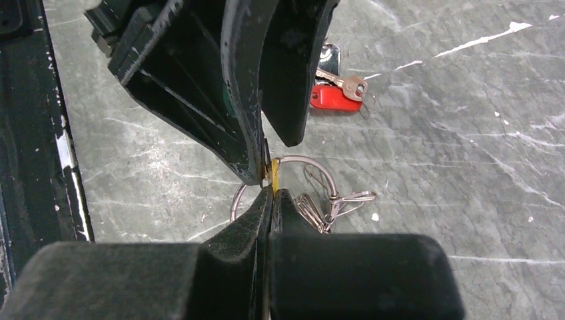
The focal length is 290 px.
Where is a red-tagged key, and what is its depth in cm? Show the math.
Location: (328, 99)
Endpoints: (335, 110), (338, 87)
Size in pixels = sqrt((338 - 335)**2 + (110 - 87)**2) = 23 px
Real size ~ 2.1 cm
Distance = focal length * real size / size in pixels = 290 * 2.1 / 23 = 26.5 cm
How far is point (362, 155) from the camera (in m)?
0.25
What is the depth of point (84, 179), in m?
0.24
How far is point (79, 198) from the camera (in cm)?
23.8
